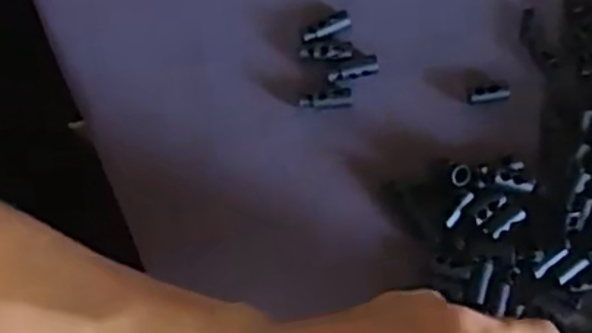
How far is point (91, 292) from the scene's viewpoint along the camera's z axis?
0.920 ft

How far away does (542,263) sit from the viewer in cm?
33.4

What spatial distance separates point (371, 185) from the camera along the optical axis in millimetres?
359

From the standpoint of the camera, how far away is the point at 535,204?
0.341 m

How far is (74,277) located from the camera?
0.285 m

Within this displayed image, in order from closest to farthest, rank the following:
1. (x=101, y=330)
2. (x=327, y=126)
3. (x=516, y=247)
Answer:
(x=101, y=330), (x=516, y=247), (x=327, y=126)

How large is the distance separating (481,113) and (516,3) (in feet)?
0.198

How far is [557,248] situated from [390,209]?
2.87 inches

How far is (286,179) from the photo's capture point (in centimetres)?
36.6

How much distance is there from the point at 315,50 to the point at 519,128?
100 millimetres

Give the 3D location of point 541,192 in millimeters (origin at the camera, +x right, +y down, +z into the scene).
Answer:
(106, 11, 345)

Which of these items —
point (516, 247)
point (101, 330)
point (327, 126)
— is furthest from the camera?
point (327, 126)

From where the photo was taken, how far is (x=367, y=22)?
38.9cm

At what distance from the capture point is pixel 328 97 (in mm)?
373

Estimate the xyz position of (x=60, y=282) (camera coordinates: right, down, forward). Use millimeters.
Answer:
(-77, 38, 283)

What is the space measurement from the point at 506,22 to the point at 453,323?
0.579 ft

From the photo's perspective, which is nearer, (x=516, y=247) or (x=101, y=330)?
(x=101, y=330)

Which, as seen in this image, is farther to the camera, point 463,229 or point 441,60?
point 441,60

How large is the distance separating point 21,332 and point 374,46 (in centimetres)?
19.8

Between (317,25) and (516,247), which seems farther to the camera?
(317,25)

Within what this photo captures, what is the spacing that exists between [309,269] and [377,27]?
119 mm

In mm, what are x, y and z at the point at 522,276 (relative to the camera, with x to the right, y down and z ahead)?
(95, 46, 336)

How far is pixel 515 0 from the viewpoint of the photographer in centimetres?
38.7
